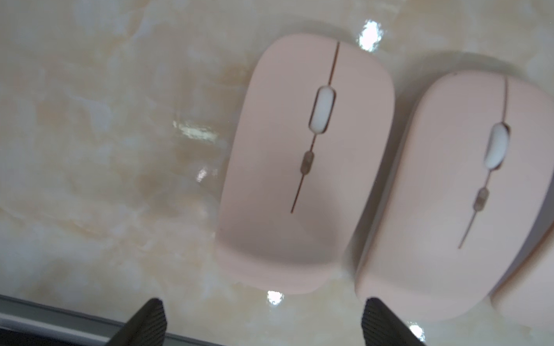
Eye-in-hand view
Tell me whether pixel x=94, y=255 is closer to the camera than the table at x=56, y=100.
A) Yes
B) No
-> B) No
